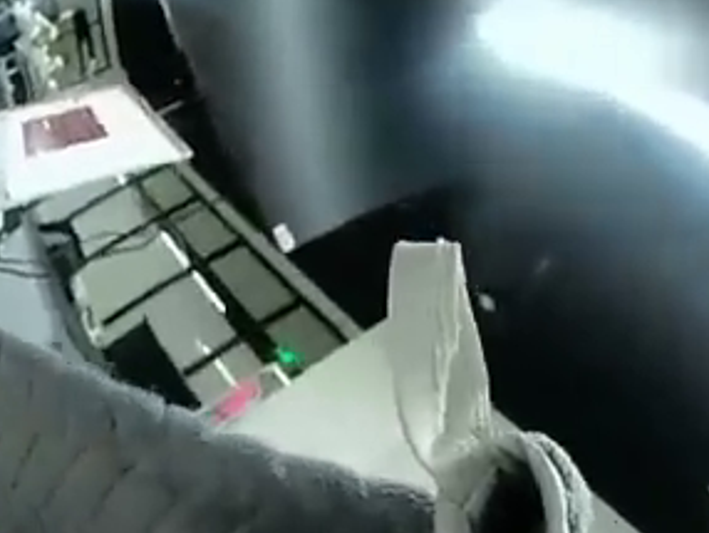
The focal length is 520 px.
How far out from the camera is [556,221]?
2.287 metres

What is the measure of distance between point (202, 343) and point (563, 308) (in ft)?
9.274

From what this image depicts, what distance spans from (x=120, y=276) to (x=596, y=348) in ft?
13.636

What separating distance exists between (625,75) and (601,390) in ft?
5.264

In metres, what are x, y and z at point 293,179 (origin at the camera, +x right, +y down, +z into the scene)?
(-0.076, -0.107, 0.635)

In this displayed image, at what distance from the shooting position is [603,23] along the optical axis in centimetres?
168.7

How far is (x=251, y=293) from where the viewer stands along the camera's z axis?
175.07 inches

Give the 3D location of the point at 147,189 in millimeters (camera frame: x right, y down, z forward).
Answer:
(-2355, -949, 5588)

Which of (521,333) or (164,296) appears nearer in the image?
(521,333)

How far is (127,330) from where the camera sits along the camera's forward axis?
13.336 ft

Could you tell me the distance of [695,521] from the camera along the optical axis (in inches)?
81.47

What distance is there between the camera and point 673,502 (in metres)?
2.164

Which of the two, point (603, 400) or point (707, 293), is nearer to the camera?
point (707, 293)

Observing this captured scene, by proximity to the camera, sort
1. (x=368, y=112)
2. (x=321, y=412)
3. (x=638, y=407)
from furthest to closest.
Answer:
(x=321, y=412) → (x=638, y=407) → (x=368, y=112)

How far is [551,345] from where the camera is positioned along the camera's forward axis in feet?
8.460

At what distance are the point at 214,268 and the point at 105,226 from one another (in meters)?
1.565

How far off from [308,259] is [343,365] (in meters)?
1.577

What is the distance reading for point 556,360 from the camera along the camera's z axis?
8.460ft

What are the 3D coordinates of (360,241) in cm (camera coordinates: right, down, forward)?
(4.0, -17.3, 368.3)

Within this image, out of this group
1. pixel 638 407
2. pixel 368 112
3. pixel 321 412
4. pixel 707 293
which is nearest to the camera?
pixel 368 112

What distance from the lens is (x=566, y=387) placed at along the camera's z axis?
2584 mm

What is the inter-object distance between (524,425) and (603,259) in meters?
1.310
